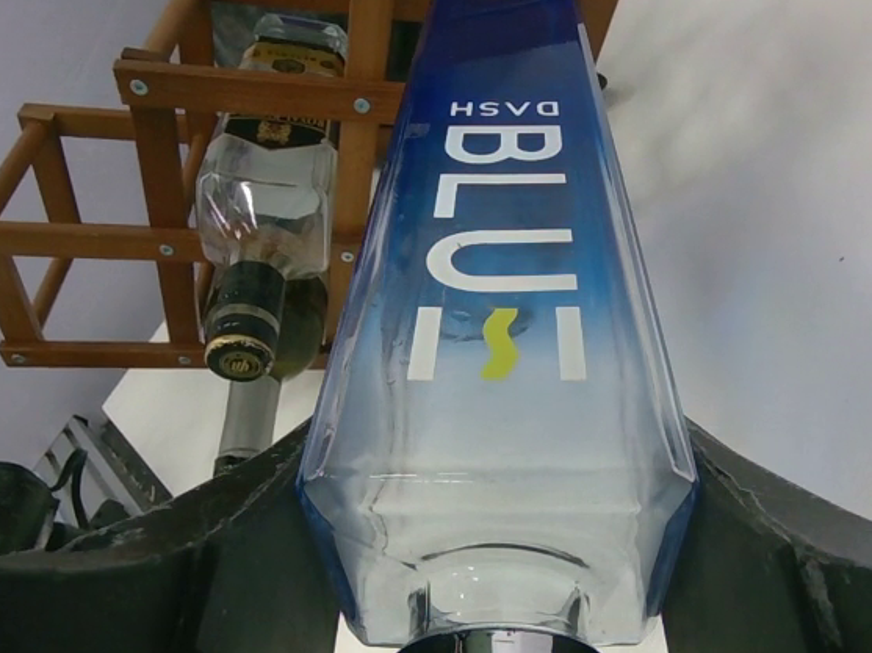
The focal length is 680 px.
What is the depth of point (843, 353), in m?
0.296
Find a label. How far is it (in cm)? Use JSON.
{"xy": [302, 58], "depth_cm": 41.5}
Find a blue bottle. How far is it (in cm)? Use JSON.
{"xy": [500, 470], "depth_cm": 9.5}
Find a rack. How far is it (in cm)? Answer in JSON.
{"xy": [177, 94], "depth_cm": 32.5}
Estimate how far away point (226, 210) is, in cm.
33.2
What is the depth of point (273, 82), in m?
0.327
